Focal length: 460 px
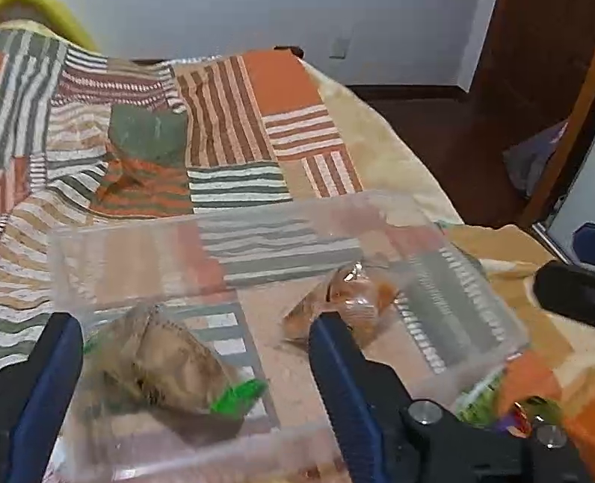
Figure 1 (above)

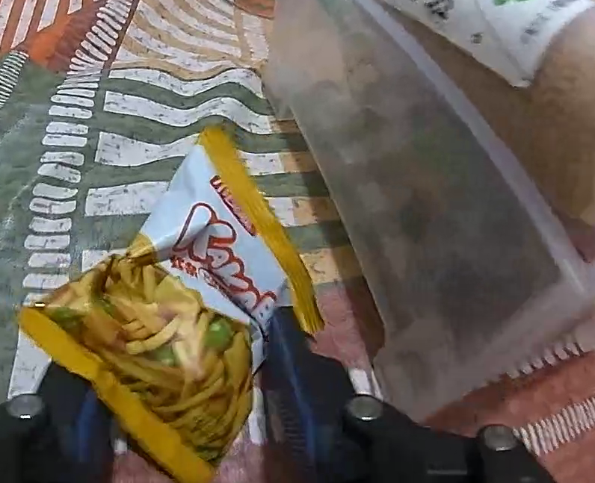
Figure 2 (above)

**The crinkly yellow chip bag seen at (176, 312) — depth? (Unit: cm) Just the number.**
10.7

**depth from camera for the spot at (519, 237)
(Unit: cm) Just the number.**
7.7

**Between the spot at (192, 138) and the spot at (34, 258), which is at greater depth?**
spot at (192, 138)

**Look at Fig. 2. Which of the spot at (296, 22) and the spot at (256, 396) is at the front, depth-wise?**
spot at (256, 396)

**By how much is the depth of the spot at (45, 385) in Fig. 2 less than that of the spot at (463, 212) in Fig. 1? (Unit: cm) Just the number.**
151.3

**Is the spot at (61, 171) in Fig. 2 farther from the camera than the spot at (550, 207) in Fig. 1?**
No

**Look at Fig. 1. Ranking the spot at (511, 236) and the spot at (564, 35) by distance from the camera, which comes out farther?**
spot at (564, 35)

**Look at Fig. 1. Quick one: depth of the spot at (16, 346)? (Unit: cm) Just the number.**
25.7

